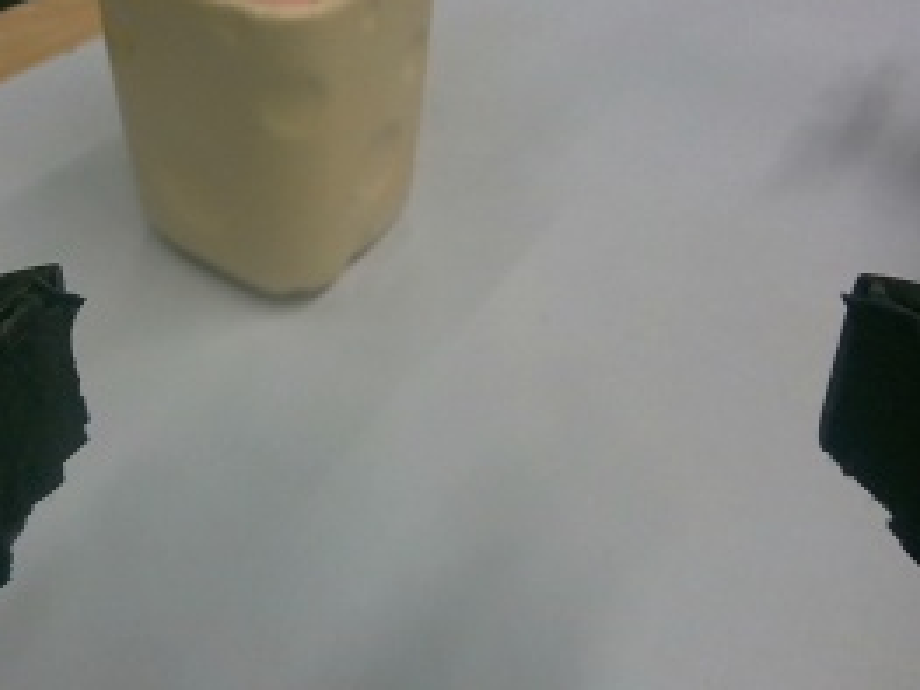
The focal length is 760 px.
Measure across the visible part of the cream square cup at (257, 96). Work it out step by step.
True span ≈ 9.8 cm
Edge pixels: (117, 94), (422, 99)
Span in the image = √((422 − 117)² + (99 − 94)²) = 305 px
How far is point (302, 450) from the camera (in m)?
0.230
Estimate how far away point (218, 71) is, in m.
0.205
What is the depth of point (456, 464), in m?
0.230
